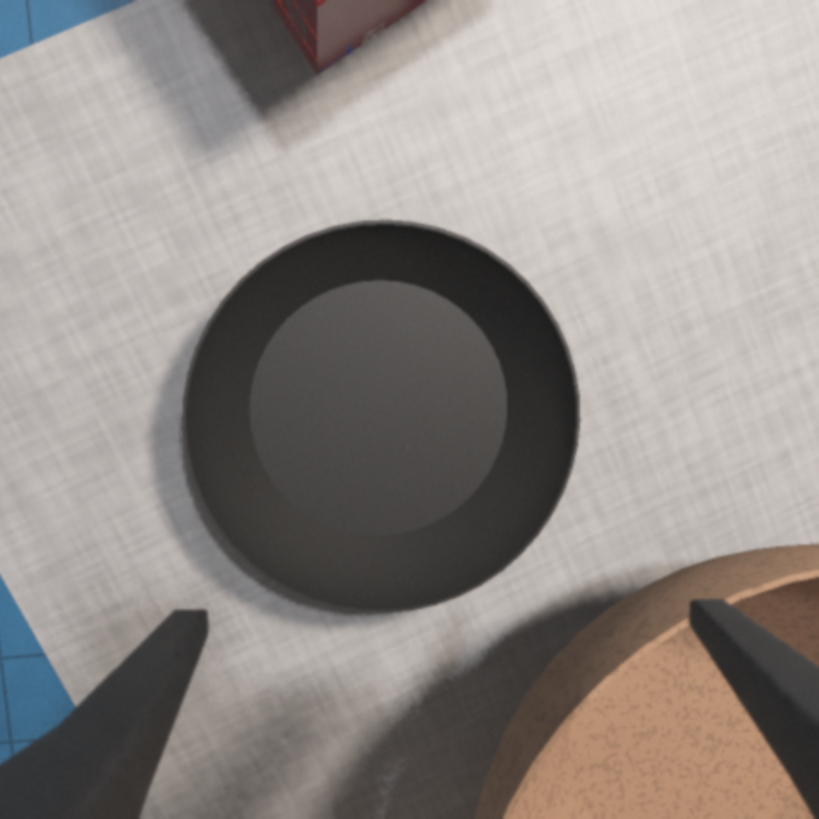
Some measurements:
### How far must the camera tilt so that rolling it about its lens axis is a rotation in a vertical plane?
Approx. 79°.

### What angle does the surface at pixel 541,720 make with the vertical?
Approx. 5°.

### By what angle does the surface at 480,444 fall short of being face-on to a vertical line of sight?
Approx. 0°.

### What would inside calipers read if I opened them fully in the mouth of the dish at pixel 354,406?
Approx. 12 centimetres.

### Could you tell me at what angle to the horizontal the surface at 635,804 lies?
Approx. 0°.

